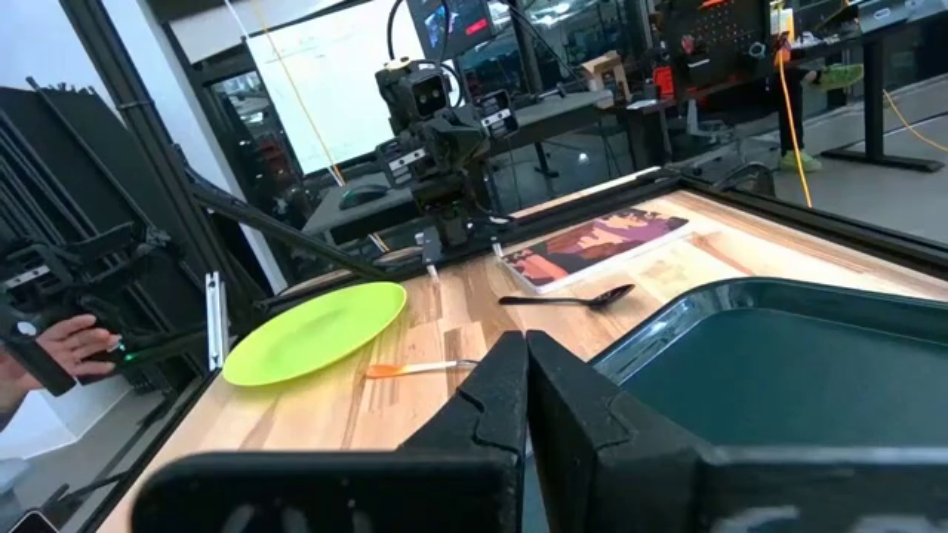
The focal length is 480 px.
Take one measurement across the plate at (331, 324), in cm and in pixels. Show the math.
Physical size ≈ 24.5 cm
Opposite edges: (224, 374), (404, 294)
Size in the image = √((404 − 224)² + (374 − 294)²) = 197 px
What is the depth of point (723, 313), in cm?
42.0
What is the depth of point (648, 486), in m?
0.046
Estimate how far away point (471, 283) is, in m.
0.679
